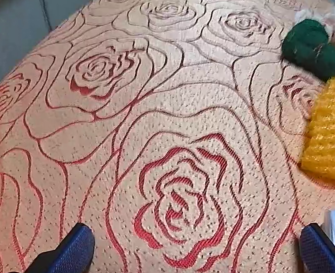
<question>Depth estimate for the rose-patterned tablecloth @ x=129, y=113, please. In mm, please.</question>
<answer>173mm</answer>
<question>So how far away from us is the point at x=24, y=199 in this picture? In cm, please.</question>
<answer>13.1cm</answer>
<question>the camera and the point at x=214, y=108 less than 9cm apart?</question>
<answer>No</answer>
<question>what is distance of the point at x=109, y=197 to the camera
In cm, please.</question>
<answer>13.0cm</answer>
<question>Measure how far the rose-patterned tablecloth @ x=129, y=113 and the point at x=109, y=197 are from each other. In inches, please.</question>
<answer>2.5in</answer>
